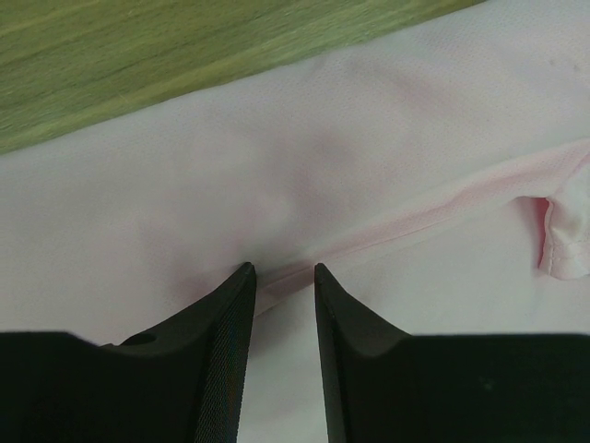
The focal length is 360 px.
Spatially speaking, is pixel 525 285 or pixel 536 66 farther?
pixel 525 285

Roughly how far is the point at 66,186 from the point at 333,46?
0.363ft

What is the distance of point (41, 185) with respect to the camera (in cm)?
12.6

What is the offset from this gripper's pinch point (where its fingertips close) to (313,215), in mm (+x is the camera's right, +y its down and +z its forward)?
(13, -23, 0)

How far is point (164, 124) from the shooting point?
0.427 ft

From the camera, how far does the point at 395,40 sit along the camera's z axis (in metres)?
0.141

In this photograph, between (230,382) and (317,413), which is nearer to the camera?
(230,382)

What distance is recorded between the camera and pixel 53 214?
0.422ft

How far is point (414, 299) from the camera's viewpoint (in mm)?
172

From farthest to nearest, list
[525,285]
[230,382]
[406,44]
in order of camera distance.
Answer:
[525,285], [406,44], [230,382]

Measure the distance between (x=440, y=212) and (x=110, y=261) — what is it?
139 millimetres

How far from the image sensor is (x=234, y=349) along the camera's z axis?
0.104 meters

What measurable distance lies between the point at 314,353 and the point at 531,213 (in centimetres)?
12.5

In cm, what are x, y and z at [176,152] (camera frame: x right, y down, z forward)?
(-4.5, -2.7, 13.3)

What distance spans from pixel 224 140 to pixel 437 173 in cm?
9.1

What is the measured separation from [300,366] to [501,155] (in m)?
0.133

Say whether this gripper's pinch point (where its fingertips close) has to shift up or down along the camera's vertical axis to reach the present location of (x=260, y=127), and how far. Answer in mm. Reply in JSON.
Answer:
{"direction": "up", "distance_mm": 56}

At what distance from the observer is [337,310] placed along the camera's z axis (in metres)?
0.093

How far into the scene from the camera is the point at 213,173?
0.452ft

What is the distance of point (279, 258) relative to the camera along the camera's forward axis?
0.152 metres

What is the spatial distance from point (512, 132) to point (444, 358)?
161mm

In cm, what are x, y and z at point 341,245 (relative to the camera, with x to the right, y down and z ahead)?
(1.9, 0.9, 15.6)

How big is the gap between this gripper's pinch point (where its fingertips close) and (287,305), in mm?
18

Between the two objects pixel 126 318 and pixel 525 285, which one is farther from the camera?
pixel 525 285

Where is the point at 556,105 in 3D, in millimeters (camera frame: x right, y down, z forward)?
(116, -54, 160)

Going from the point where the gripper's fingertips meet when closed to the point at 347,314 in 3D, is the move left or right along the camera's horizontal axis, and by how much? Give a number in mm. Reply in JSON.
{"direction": "right", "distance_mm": 19}

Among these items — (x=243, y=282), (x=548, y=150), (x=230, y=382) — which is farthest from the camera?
(x=548, y=150)
